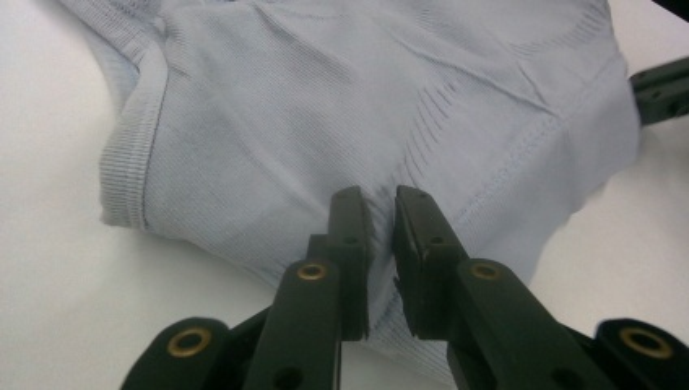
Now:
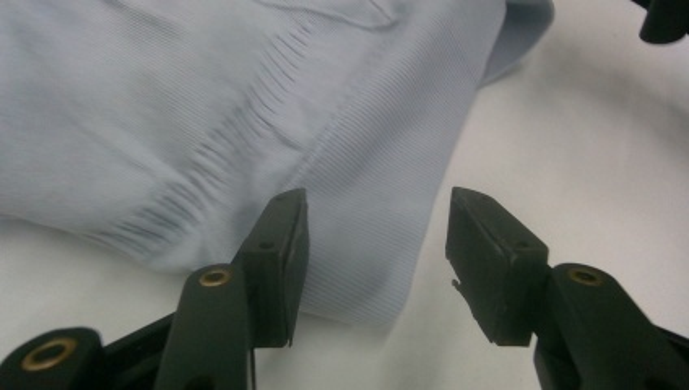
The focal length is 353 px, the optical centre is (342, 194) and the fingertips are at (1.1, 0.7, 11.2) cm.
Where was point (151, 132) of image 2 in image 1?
[311, 172]
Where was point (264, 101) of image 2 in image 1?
[414, 158]
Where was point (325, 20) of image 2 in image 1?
[472, 81]
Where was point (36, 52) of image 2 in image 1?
[216, 80]
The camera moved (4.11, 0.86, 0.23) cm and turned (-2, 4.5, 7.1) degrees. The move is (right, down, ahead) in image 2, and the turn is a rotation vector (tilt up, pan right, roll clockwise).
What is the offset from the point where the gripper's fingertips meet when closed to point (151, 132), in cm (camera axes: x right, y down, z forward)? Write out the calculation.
Match in image 1: (311, 172)
Lens distortion: small
Without the rotation = (311, 172) rotated by (2, -4.5, -7.1) degrees = (279, 165)
Parallax in x = 279 - 151 = 128 px
Pixels from centre = 279 - 342 = -63 px
Depth = (focal length * move right - pixels from centre * move ahead) / parallax = (353 * 4.11 - (-63) * 0.23) / 128 = (1450.83 - (-14.49)) / 128 = 1465.32 / 128 = 11.4 cm
Right of the camera = (x - centre x) * depth / focal length = (151 - 342) * 11.4 / 353 = -6.2 cm
Down from the camera = (y - centre y) * depth / focal length = (132 - 194) * 11.4 / 353 = -2.0 cm
Offset = (right, down, depth) - fingertips = (-6.2, -2.0, 11.4) - (1.1, 0.7, 11.2) = (-7.3, -2.7, 0.2) cm
If I closed now, would that point be between the fingertips? no
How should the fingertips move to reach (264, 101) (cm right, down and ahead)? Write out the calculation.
Match in image 1: (414, 158)
Lens distortion: small
Without the rotation = (414, 158) rotated by (2, -4.5, -7.1) degrees = (380, 139)
Parallax in x = 380 - 264 = 116 px
Pixels from centre = 380 - 342 = 38 px
Depth = (focal length * move right - pixels from centre * move ahead) / parallax = (353 * 4.11 - 38 * 0.23) / 116 = (1450.83 - 8.74) / 116 = 1442.09 / 116 = 12.4 cm
Right of the camera = (x - centre x) * depth / focal length = (264 - 342) * 12.4 / 353 = -2.7 cm
Down from the camera = (y - centre y) * depth / focal length = (101 - 194) * 12.4 / 353 = -3.3 cm
Offset = (right, down, depth) - fingertips = (-2.7, -3.3, 12.4) - (1.1, 0.7, 11.2) = (-3.8, -4.0, 1.2) cm
If I closed now, would that point be between the fingertips? no
